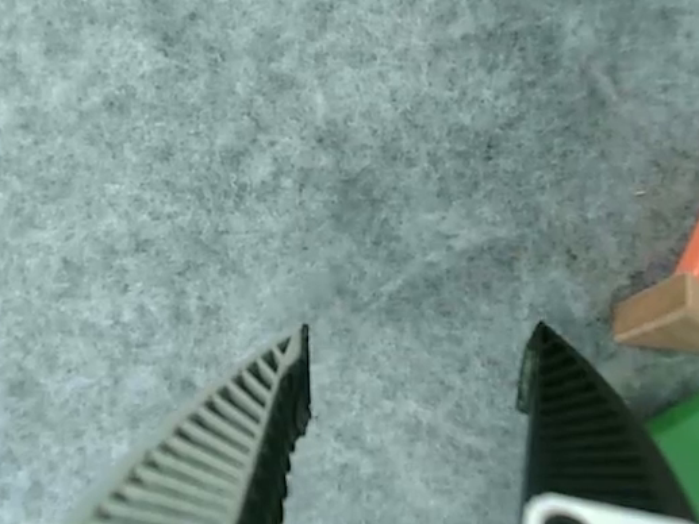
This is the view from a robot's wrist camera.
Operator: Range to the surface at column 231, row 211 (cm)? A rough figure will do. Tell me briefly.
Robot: Approximately 14 cm.
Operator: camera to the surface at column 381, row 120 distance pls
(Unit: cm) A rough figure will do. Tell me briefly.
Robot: About 14 cm.
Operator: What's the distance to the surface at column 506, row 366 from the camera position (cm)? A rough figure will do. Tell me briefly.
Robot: Close to 14 cm.
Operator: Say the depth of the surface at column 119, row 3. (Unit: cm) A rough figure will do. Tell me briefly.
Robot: Approximately 14 cm.
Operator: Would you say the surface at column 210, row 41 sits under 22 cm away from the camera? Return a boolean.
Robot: True
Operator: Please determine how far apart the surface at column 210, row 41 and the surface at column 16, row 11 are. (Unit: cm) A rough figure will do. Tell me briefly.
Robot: approx 4 cm
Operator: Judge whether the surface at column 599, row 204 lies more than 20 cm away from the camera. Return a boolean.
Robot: False
